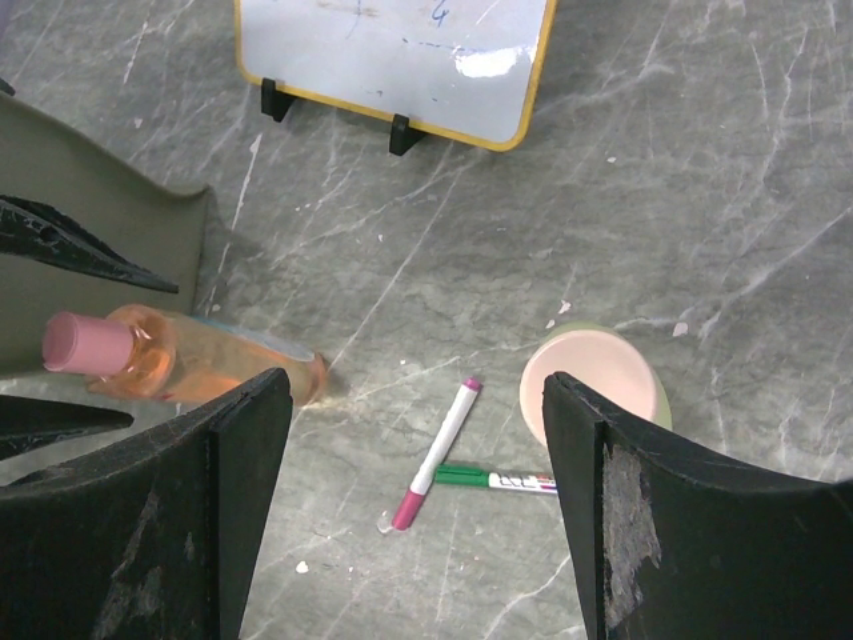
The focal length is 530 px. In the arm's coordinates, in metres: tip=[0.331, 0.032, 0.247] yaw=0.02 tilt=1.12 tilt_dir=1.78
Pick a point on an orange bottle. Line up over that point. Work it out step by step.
Orange bottle: pixel (140, 352)
Where the gripper would land: (554, 406)
Offset right in the picture: about -0.196 m
Offset up in the picture: about 0.023 m
Picture right, in the arm's axes = (cos(yaw), sin(yaw)) = (cos(0.02), sin(0.02)) = (1.000, 0.020)
Picture up, in the arm's axes = (-sin(yaw), cos(yaw)) = (-0.020, 1.000)
Move = offset right * picture right + offset up * picture up = -0.196 * (1.000, 0.020) + 0.023 * (-0.020, 1.000) = (-0.196, 0.019) m
Goal = tip + move = (0.331, 0.032) + (-0.196, 0.019) = (0.135, 0.051) m
Length of the move = sqrt((-0.196)^2 + 0.019^2) = 0.197 m
Lined up already (within 0.02 m)? 0.197 >= 0.02, so no
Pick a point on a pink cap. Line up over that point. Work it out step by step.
Pink cap: pixel (84, 346)
Where the gripper would land: (554, 406)
Offset right in the picture: about -0.201 m
Offset up in the picture: about 0.023 m
Picture right, in the arm's axes = (cos(yaw), sin(yaw)) = (cos(0.02), sin(0.02)) = (1.000, 0.020)
Picture up, in the arm's axes = (-sin(yaw), cos(yaw)) = (-0.020, 1.000)
Move = offset right * picture right + offset up * picture up = -0.201 * (1.000, 0.020) + 0.023 * (-0.020, 1.000) = (-0.201, 0.019) m
Goal = tip + move = (0.331, 0.032) + (-0.201, 0.019) = (0.130, 0.051) m
Length of the move = sqrt((-0.201)^2 + 0.019^2) = 0.202 m
Lined up already (within 0.02 m)? 0.202 >= 0.02, so no
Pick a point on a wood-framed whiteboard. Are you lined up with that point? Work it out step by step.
Wood-framed whiteboard: pixel (455, 66)
Where the gripper would land: (554, 406)
Offset right in the picture: about -0.055 m
Offset up in the picture: about 0.247 m
Picture right, in the arm's axes = (cos(yaw), sin(yaw)) = (cos(0.02), sin(0.02)) = (1.000, 0.020)
Picture up, in the arm's axes = (-sin(yaw), cos(yaw)) = (-0.020, 1.000)
Move = offset right * picture right + offset up * picture up = -0.055 * (1.000, 0.020) + 0.247 * (-0.020, 1.000) = (-0.060, 0.246) m
Goal = tip + move = (0.331, 0.032) + (-0.060, 0.246) = (0.271, 0.278) m
Length of the move = sqrt((-0.060)^2 + 0.246^2) = 0.253 m
Lined up (within 0.02 m)? 0.253 >= 0.02, so no
